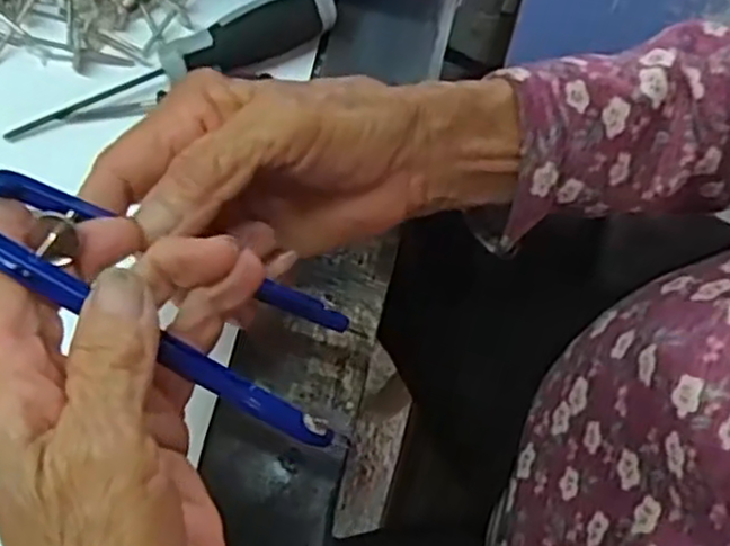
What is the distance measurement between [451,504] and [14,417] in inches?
13.40

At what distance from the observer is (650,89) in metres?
0.312

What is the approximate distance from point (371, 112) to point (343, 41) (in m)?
0.129

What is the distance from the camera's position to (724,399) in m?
0.267

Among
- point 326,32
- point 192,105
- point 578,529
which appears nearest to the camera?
point 192,105

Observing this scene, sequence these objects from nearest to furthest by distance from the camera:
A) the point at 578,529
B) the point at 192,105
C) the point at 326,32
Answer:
the point at 192,105, the point at 578,529, the point at 326,32

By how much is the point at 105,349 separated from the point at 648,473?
0.195 m

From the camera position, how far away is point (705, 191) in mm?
345

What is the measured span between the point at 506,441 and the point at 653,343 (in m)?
0.179

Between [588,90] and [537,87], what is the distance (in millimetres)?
20

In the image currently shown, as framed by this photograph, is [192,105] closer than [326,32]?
Yes

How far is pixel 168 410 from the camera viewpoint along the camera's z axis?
0.680ft

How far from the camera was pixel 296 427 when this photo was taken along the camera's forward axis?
0.220 metres

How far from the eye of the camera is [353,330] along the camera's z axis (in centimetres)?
32.7

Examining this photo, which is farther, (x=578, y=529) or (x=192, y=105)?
(x=578, y=529)

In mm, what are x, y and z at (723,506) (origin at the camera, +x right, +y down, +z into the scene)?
(106, 71, 256)

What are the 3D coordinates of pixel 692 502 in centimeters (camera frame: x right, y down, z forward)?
(10.2, 7.4, 26.9)

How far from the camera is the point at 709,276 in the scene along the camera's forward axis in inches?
12.86

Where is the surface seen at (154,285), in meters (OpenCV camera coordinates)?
(-0.059, 0.004, 0.221)

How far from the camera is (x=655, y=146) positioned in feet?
1.064

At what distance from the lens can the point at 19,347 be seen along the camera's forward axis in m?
0.180

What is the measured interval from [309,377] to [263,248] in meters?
0.072
